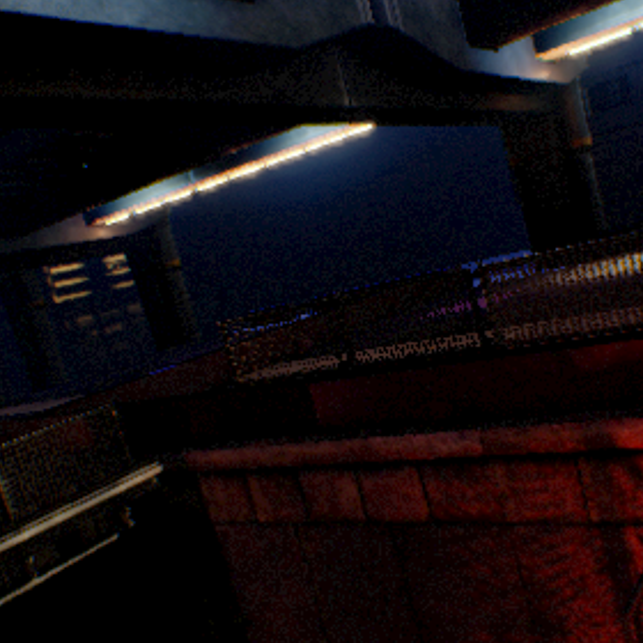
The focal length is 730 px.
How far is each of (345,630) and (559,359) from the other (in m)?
6.34

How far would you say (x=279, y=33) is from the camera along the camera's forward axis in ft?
46.9

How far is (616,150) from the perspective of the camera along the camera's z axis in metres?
38.9

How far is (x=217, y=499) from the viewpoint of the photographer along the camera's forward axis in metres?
13.5

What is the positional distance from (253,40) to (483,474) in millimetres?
8800

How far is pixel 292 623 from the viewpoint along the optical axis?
43.2 feet

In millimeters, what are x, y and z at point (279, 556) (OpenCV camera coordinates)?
(-699, 4184, 12986)

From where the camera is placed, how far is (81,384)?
34.8 m

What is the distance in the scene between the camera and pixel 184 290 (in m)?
46.8

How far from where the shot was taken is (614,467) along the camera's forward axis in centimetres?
885

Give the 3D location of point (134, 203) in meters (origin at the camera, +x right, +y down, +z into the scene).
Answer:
(-9.33, -5.95, 38.88)

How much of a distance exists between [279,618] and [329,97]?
38.2ft

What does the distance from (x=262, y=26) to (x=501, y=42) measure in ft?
34.3

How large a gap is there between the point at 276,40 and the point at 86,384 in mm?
23557

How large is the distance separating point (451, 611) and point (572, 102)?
948 inches

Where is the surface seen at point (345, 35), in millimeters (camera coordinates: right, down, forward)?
(613, -6296, 16525)

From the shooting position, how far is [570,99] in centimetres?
2923

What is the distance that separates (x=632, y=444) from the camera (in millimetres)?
8490
